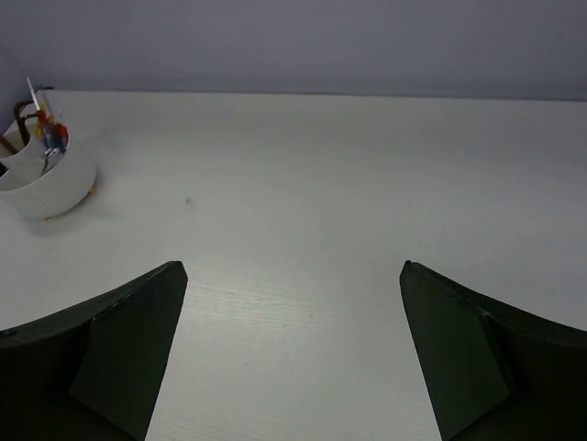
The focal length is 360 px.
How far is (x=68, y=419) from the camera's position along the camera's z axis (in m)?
0.075

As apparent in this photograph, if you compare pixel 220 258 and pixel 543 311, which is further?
pixel 220 258

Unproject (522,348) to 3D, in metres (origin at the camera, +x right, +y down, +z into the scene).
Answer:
(0.044, 0.025, 0.068)

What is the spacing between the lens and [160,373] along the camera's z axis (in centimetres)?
12.4

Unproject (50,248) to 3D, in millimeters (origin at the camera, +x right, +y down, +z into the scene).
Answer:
(-382, 47, 571)

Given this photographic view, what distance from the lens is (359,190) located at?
541 mm

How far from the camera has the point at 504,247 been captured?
461 mm

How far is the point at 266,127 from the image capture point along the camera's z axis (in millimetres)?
643

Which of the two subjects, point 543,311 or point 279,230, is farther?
point 279,230

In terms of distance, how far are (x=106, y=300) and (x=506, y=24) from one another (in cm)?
62.4

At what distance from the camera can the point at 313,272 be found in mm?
483

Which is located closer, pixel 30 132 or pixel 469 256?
pixel 469 256

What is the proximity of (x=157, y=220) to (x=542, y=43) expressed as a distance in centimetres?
63.5

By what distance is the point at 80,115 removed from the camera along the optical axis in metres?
0.745

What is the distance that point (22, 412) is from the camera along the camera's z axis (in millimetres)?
64

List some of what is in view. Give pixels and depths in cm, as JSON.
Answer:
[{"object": "cup", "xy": [58, 188], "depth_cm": 55.2}]

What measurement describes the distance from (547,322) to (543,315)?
414 millimetres

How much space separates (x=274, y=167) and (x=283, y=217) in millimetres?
98
